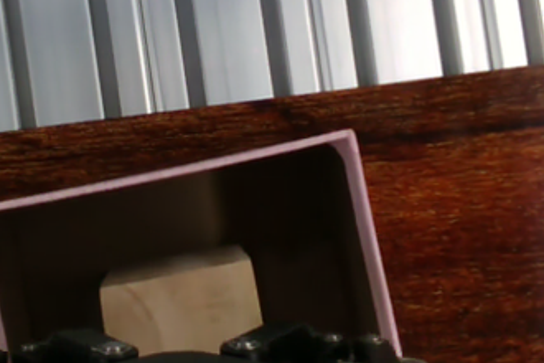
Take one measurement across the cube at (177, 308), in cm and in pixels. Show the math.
Real span ≈ 5.9 cm
Edges: (103, 323), (255, 293)
Span in pixels = √((255 − 103)² + (323 − 293)²) = 155 px
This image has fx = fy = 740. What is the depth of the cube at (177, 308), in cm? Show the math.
Distance = focal length × real span ÷ span in pixels = 740 × 5.9 ÷ 155 = 28.2 cm
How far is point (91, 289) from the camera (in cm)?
34.2
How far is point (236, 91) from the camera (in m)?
0.350
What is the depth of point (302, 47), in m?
0.352
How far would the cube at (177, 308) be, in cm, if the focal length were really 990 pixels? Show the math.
Distance = focal length × real span ÷ span in pixels = 990 × 5.9 ÷ 155 = 37.7 cm
